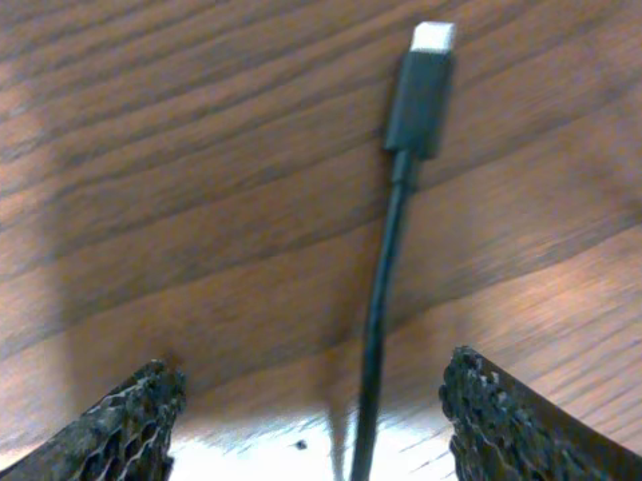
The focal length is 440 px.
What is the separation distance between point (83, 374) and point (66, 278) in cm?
2.3

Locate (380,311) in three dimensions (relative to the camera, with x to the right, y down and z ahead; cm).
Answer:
(1.4, 1.7, 10.5)

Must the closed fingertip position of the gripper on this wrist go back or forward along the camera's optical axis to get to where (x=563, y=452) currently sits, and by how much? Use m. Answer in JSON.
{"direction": "back", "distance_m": 0.036}

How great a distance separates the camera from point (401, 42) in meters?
0.105

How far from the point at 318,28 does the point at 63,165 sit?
67 mm

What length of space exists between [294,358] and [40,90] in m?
0.084

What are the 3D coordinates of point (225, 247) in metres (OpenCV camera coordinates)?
(-0.022, 0.002, 0.101)

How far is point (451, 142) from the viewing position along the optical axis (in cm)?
10.8

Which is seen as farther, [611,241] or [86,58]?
[611,241]

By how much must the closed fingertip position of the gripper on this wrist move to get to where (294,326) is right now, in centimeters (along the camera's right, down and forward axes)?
(-0.1, -1.4, 0.9)

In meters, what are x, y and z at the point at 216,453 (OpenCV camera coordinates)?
(-0.025, 0.051, 0.103)

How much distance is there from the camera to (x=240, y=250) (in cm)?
10.1

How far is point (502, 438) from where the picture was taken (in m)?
0.070

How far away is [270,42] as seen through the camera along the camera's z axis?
10.0 centimetres

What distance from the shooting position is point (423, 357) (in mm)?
110

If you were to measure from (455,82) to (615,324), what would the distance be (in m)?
0.076

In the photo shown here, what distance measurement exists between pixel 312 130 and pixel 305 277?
3.5cm

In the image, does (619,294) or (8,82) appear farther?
(619,294)

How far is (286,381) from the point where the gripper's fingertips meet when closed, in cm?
1.0

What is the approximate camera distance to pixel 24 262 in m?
0.094

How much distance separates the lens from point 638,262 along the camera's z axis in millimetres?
118

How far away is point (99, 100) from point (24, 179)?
0.024 meters

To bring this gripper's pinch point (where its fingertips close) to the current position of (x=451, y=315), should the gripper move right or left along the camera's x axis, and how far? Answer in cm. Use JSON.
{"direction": "right", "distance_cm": 3.8}

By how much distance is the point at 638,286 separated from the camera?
118mm

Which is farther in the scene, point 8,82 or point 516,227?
point 516,227
